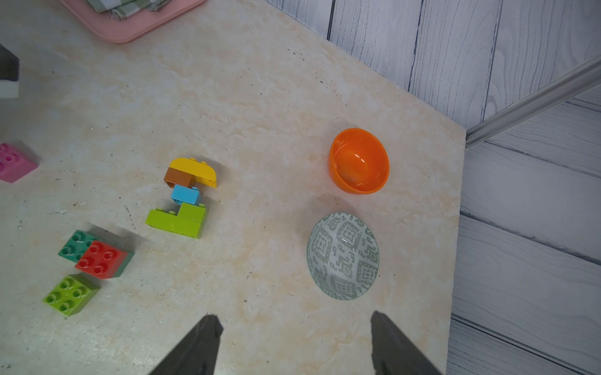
How far from the camera would you say the red brick located at column 102, row 259 is? Use a full sentence.
=> In this image, the depth of the red brick located at column 102, row 259 is roughly 24.2 cm.
Say whether the orange bowl located at column 360, row 160 sits closer to the lens than the lime square located at column 69, row 294 does.
=> Nope.
Does the camera see point column 54, row 115 from a shorter distance than point column 217, row 40?
=> Yep.
How far from the camera would you say the patterned bowl located at column 343, row 256 is? Use a full sentence.
=> The z-distance from the camera to the patterned bowl located at column 343, row 256 is 34.5 cm.
How far from the camera would you say point column 216, row 183 is? Use a full sentence.
=> As far as I can tell, point column 216, row 183 is 31.7 cm from the camera.
